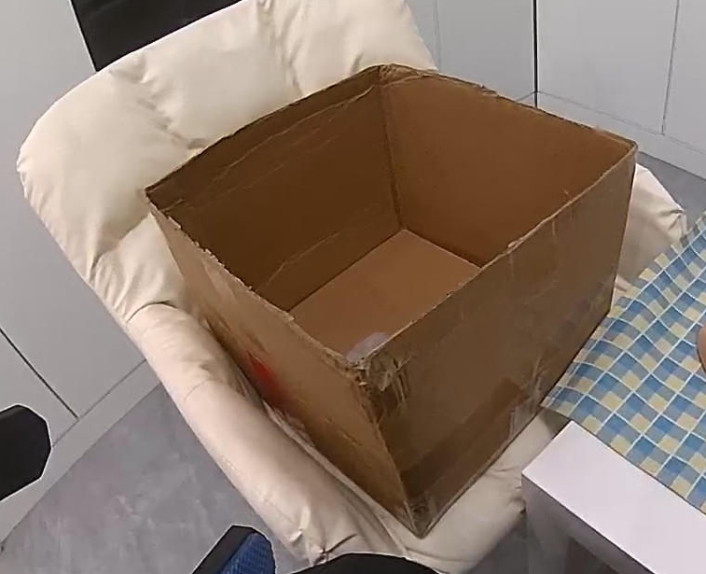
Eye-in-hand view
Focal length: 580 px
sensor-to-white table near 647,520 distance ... 347mm
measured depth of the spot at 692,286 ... 489mm
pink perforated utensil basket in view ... NO
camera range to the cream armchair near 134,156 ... 575mm
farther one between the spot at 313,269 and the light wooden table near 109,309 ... not found
